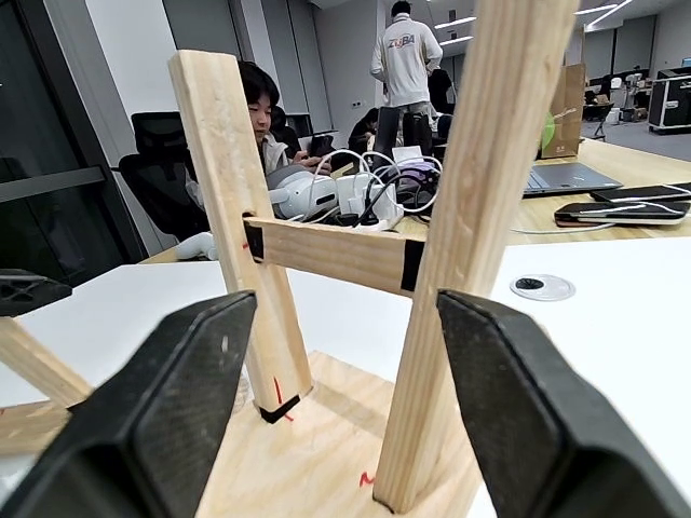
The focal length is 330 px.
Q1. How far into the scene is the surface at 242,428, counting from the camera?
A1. The depth is 20.3 centimeters.

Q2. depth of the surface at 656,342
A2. Roughly 25.0 centimeters from the viewpoint.

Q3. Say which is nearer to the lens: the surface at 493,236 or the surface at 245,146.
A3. The surface at 493,236 sits closer.

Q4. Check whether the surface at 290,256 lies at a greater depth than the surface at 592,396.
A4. Yes

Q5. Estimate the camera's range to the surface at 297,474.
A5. Around 16.9 centimeters.

